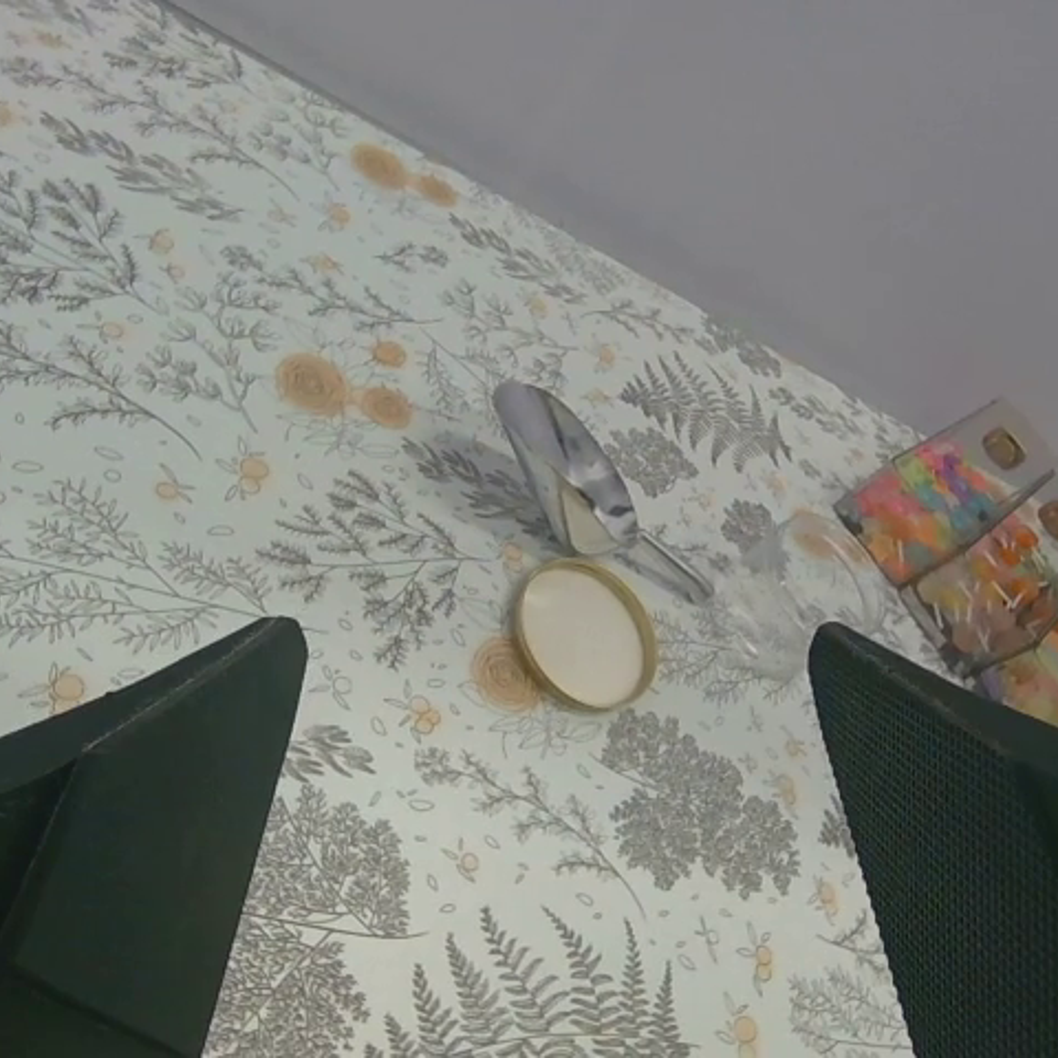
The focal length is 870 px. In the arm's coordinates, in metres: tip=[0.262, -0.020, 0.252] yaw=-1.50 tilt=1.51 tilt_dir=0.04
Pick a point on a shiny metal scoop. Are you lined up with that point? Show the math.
Shiny metal scoop: at (583, 494)
Going straight down, the gripper lands at: (217, 909)
Offset right in the picture: about 0.126 m
Offset up in the picture: about 0.210 m
Picture right, in the arm's axes = (cos(yaw), sin(yaw)) = (cos(-1.50), sin(-1.50)) = (0.071, -0.997)
Picture up, in the arm's axes = (-sin(yaw), cos(yaw)) = (0.997, 0.071)
Move = offset right * picture right + offset up * picture up = 0.126 * (0.071, -0.997) + 0.210 * (0.997, 0.071) = (0.218, -0.111) m
Target = tip + move = (0.262, -0.020) + (0.218, -0.111) = (0.480, -0.131) m
Length of the move = sqrt(0.218^2 + (-0.111)^2) = 0.245 m
Lined up (within 0.02 m)? 0.245 >= 0.02, so no
